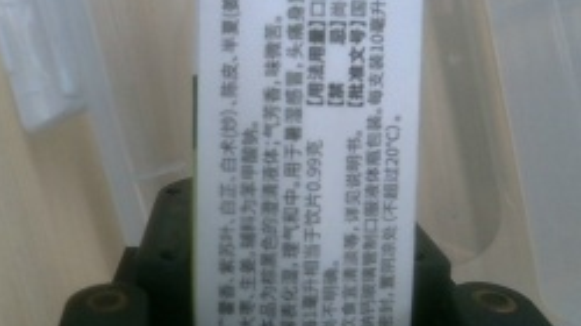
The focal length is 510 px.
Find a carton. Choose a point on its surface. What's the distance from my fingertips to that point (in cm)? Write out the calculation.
Where the fingertips would meet: at (262, 213), depth ≈ 11.2 cm
Carton: at (312, 159), depth ≈ 6.7 cm
Ahead = object depth − fingertip depth = 6.7 − 11.2 = -4.5 cm
Right of the fingertips ≈ 0.3 cm
Down from the fingertips ≈ -1.0 cm
Distance = √(ahead² + right² + down²) = √((-4.5)² + 0.3² + (-1.0)²) = 4.6 cm
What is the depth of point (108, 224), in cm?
26.3
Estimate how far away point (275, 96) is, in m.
0.066
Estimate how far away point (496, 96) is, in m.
0.273
